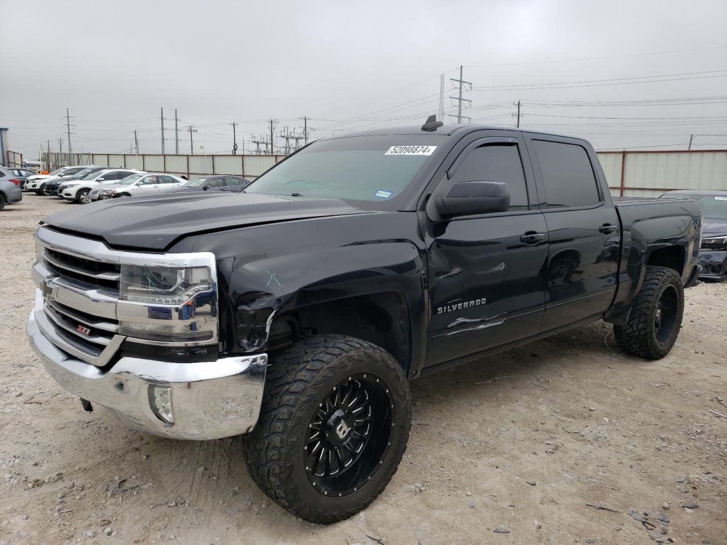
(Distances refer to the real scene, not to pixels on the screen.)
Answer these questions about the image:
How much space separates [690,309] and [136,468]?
677 cm

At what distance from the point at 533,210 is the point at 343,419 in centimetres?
198

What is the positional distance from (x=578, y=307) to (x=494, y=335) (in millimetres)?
1010

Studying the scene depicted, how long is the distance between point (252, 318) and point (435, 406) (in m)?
2.07

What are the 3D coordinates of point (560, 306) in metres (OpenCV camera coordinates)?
(1.37, 0.24, 3.93)

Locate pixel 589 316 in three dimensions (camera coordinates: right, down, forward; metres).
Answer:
(1.74, 0.34, 4.35)

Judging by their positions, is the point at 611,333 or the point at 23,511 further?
the point at 611,333

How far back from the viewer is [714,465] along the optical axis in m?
3.25

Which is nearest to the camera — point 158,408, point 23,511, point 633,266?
point 158,408

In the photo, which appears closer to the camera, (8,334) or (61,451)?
(61,451)

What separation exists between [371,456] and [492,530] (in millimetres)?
647

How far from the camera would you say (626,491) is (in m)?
2.96

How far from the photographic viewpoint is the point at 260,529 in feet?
8.45

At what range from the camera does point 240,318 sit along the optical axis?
2.25 m

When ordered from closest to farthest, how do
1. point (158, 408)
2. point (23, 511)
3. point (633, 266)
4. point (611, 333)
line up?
point (158, 408)
point (23, 511)
point (633, 266)
point (611, 333)

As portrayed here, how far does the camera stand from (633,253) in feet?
15.0

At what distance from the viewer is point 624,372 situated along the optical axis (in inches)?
187

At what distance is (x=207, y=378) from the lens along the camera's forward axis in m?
2.16

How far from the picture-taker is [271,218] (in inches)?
101

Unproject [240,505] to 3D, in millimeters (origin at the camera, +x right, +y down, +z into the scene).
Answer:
(-600, 1138, 2756)

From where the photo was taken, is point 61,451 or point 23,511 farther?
point 61,451

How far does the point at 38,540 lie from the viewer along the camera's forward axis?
2.46 metres

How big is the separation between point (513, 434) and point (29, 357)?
3829 mm
